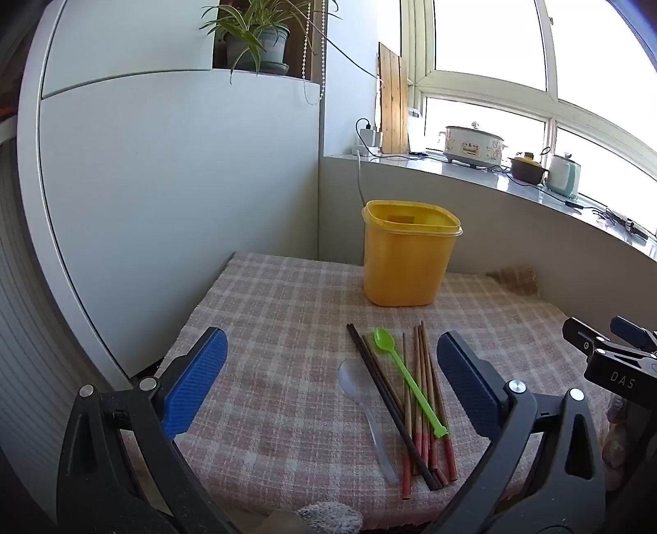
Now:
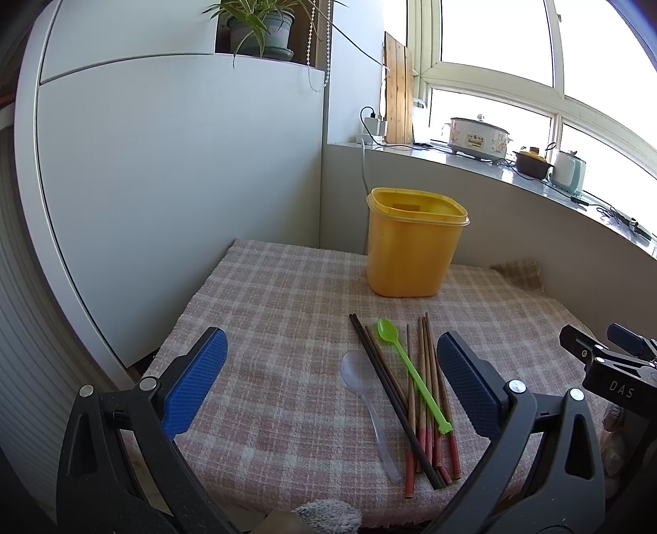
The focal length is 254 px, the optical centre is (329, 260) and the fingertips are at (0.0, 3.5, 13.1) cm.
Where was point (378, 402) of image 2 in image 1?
[376, 408]
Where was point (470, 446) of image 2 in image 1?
[466, 449]
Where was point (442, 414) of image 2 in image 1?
[437, 418]
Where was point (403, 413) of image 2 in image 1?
[399, 418]
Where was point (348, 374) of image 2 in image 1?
[346, 382]
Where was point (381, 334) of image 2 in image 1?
[378, 343]
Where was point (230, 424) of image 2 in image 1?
[233, 430]
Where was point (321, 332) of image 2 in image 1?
[319, 342]
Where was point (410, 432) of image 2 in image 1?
[407, 437]
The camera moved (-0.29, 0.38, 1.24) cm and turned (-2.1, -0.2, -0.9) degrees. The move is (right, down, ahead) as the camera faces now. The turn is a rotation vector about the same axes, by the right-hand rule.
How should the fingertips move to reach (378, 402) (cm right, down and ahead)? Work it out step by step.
Same point in image 1: (376, 408)
Lens distortion: too large to triangulate
Depth ≈ 24.1 cm
Right of the camera ≈ 5.4 cm
Down from the camera ≈ 15.4 cm
From the fingertips = (right, down, depth) − fingertips = (5.4, 15.4, 24.1) − (0.0, 3.5, 13.1) = (5.4, 11.9, 11.0) cm
Would the fingertips close on that exact spot? no
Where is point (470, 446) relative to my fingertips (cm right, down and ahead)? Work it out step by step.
Same point in image 1: (466, 449)
Lens distortion: too large to triangulate
Depth ≈ 17.8 cm
Right of the camera ≈ 14.6 cm
Down from the camera ≈ 19.3 cm
From the fingertips = (right, down, depth) − fingertips = (14.6, 19.3, 17.8) − (0.0, 3.5, 13.1) = (14.6, 15.8, 4.7) cm
Would the fingertips close on that exact spot? no
